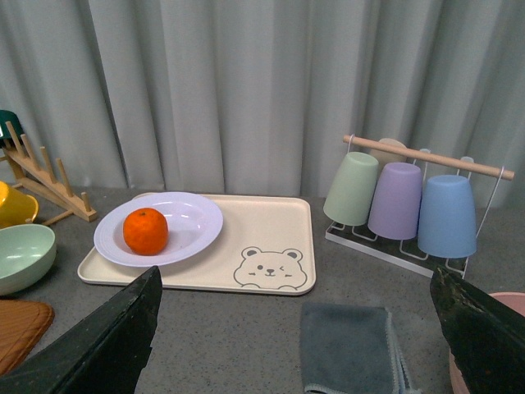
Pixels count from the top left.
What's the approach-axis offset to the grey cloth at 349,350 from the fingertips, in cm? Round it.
Counting only the direction the gripper points, the grey cloth at 349,350 is ahead of the jaw tips by 18 cm.
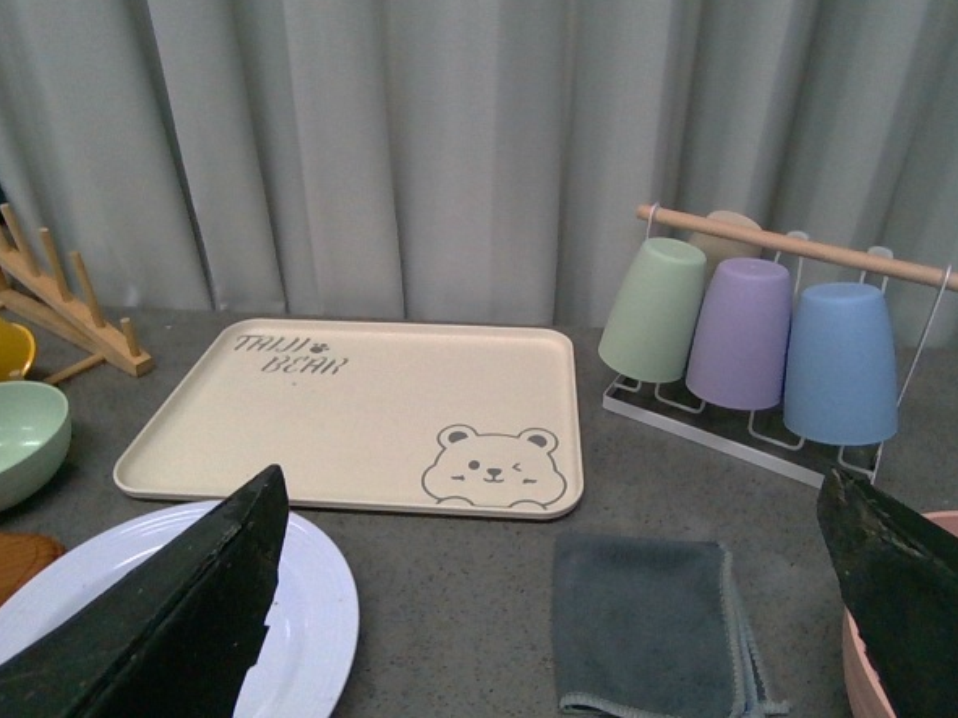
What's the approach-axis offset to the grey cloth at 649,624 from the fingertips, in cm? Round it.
Counting only the direction the gripper points, the grey cloth at 649,624 is ahead of the jaw tips by 18 cm.
